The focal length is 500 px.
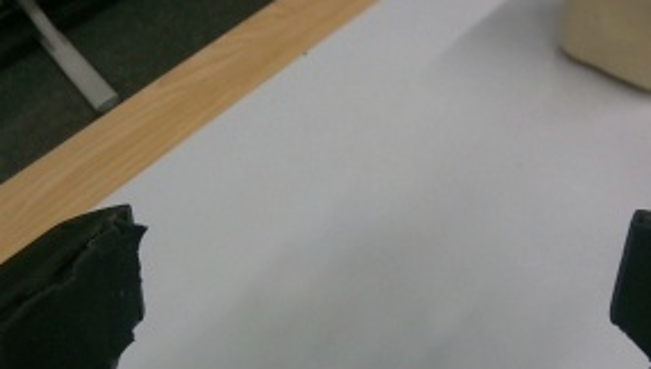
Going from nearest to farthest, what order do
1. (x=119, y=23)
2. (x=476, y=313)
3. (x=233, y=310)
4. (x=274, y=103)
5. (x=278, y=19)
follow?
(x=476, y=313), (x=233, y=310), (x=274, y=103), (x=278, y=19), (x=119, y=23)

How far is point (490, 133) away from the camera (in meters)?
0.29

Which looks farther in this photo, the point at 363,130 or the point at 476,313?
the point at 363,130

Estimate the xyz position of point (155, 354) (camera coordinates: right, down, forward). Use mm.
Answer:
(-83, 83, 239)

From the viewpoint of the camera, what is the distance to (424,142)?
292mm

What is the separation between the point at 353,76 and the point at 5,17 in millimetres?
1861

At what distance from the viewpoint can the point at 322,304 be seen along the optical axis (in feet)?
0.79

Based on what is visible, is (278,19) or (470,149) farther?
(278,19)

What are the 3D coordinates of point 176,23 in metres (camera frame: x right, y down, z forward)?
(-0.459, -0.493, 1.552)

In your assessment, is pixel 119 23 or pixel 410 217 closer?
pixel 410 217

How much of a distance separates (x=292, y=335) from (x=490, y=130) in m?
0.16

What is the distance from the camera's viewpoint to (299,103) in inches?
12.91

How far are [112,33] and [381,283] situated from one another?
1.59 metres

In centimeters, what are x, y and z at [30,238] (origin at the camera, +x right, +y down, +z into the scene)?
(-19.0, 3.5, 31.7)

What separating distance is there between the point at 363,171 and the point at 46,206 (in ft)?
0.71

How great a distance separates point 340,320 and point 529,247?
0.10 m

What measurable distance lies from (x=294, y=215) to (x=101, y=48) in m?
1.49

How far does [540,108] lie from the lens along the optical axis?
0.29m

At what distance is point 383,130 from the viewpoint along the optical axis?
302 mm

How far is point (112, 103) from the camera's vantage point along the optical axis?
4.429 ft

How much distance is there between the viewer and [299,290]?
0.25 m

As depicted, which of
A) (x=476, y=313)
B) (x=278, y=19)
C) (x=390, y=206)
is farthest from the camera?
(x=278, y=19)

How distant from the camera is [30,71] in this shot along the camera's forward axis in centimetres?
152.8
